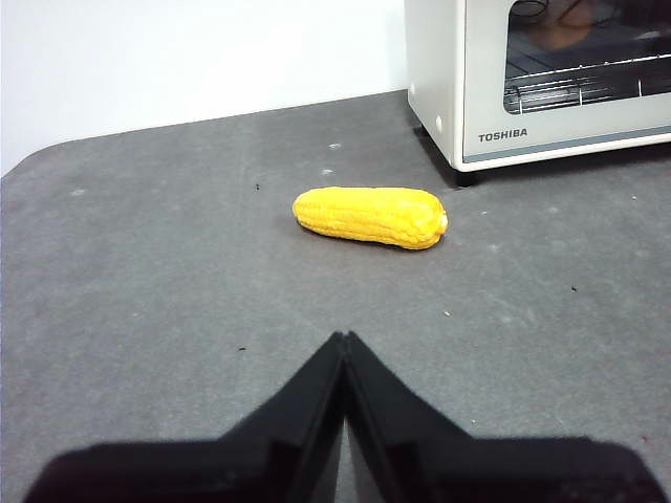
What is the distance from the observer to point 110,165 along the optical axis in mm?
613

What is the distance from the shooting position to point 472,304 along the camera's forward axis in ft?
1.011

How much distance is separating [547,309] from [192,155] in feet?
1.550

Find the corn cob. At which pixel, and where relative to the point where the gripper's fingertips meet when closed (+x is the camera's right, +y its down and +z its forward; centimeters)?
[370,216], offset (2.0, -5.7, 23.6)

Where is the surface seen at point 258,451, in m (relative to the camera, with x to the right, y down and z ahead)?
(-0.010, 0.023, 0.056)

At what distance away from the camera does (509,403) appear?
24.3 cm

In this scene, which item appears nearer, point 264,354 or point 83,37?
point 264,354

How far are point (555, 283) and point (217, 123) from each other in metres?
0.554

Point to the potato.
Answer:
(565, 35)

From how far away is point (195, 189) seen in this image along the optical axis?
51.5 centimetres

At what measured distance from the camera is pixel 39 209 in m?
0.522

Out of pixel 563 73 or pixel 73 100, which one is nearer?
pixel 563 73

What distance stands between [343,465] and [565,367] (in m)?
0.130

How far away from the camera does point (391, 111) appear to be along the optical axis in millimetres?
657

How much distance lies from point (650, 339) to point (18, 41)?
79.1 centimetres

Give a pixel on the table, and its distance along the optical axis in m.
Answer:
(156,274), 0.383 m

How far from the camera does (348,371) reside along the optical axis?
107 millimetres

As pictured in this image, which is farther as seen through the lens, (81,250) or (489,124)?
(81,250)

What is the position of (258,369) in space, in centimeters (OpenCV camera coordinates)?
(-5.0, 7.0, 28.3)

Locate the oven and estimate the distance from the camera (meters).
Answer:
(545, 79), 0.376 meters

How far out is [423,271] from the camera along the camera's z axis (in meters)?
0.342
